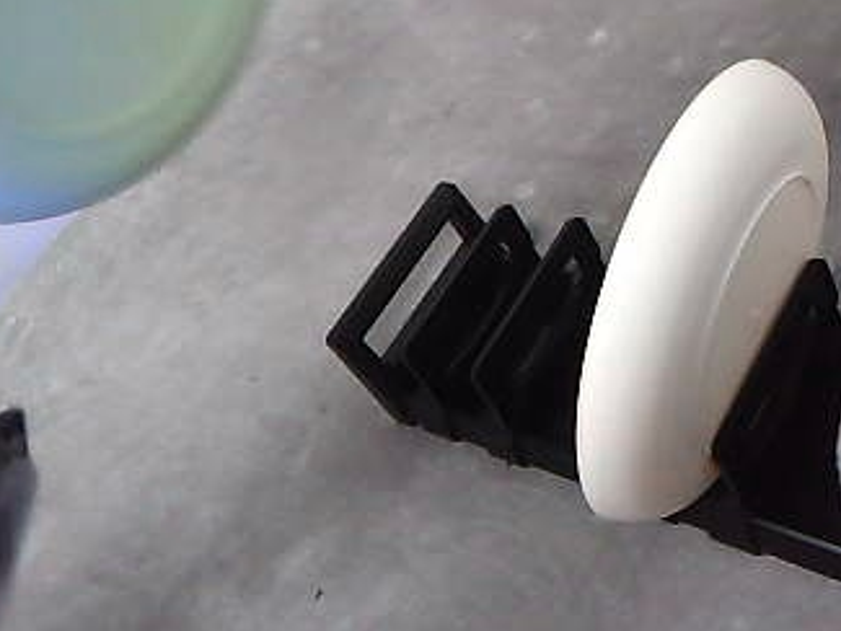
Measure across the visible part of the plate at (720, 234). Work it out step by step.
True size ≈ 18.6 cm
Opposite edges: (595, 509), (793, 78)
Size in the image = √((793 - 595)² + (509 - 78)²) = 474 px
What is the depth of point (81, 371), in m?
0.860
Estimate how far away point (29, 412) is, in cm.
85.5
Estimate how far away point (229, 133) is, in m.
0.998
